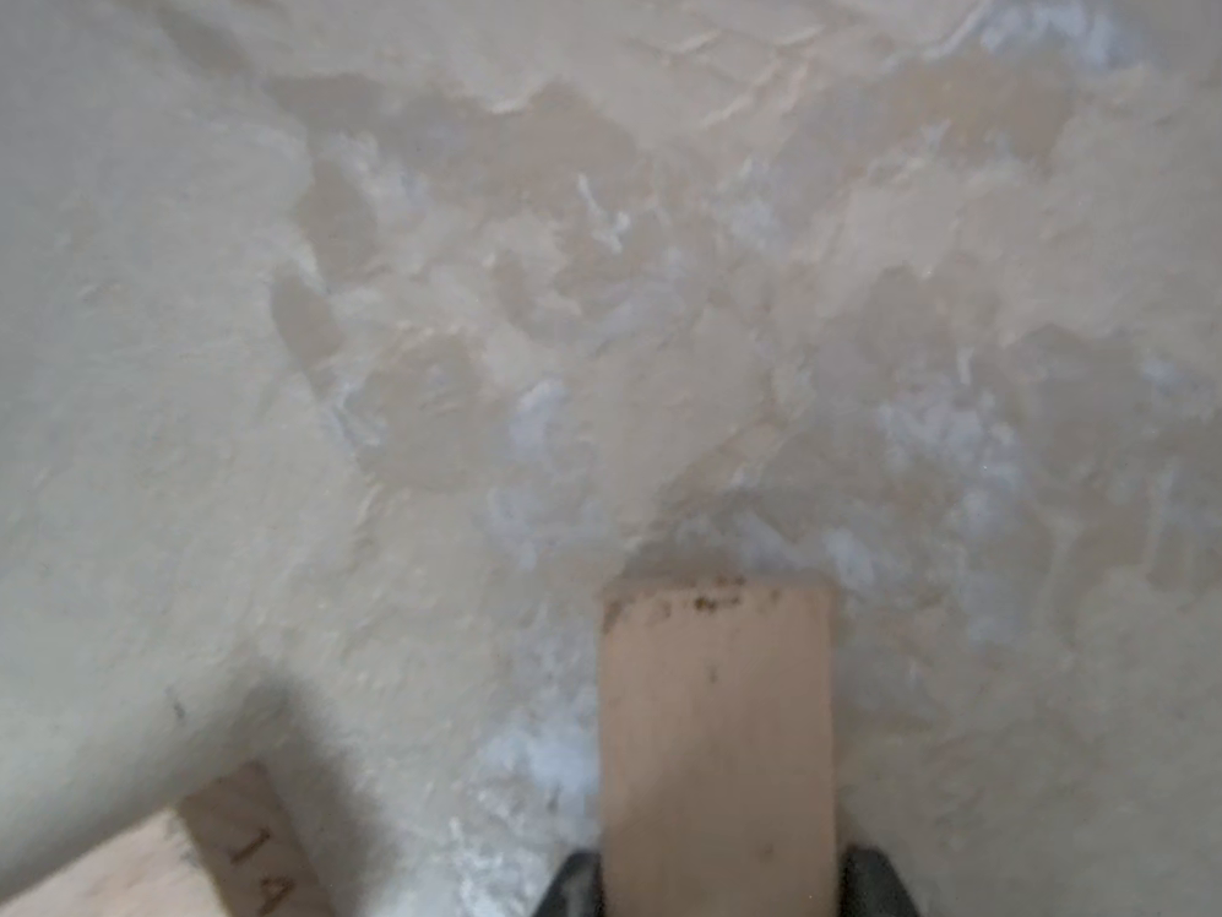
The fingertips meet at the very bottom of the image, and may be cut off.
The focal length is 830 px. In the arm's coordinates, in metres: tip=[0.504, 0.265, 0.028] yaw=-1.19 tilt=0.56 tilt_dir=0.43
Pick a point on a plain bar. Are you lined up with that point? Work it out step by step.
Plain bar: pixel (715, 859)
Where the gripper would land: (719, 913)
Error right in the image ≈ 0.000 m
Error up in the image ≈ 0.009 m
Image right, in the arm's axes = (cos(yaw), sin(yaw)) = (cos(-1.19), sin(-1.19)) = (0.372, -0.928)
Image up, in the arm's axes = (-sin(yaw), cos(yaw)) = (0.928, 0.372)
Move = error right × image right + error up × image up = 0.000 × (0.372, -0.928) + 0.009 × (0.928, 0.372) = (0.008, 0.003) m
Target = tip + move = (0.504, 0.265) + (0.008, 0.003) = (0.512, 0.268) m
Length of the move = √(0.008² + 0.003²) = 0.009 m
Lined up (within 0.02 m)? 0.009 < 0.02, so yes
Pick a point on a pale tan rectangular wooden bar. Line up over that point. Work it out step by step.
Pale tan rectangular wooden bar: pixel (715, 707)
Where the gripper would land: (719, 913)
Error right in the image ≈ 0.001 m
Error up in the image ≈ 0.023 m
Image right, in the arm's axes = (cos(yaw), sin(yaw)) = (cos(-1.19), sin(-1.19)) = (0.372, -0.928)
Image up, in the arm's axes = (-sin(yaw), cos(yaw)) = (0.928, 0.372)
Move = error right × image right + error up × image up = 0.001 × (0.372, -0.928) + 0.023 × (0.928, 0.372) = (0.022, 0.008) m
Target = tip + move = (0.504, 0.265) + (0.022, 0.008) = (0.526, 0.273) m
Length of the move = √(0.022² + 0.008²) = 0.023 m
Lined up to begin with (within 0.02 m)? 0.023 ≥ 0.02, so no
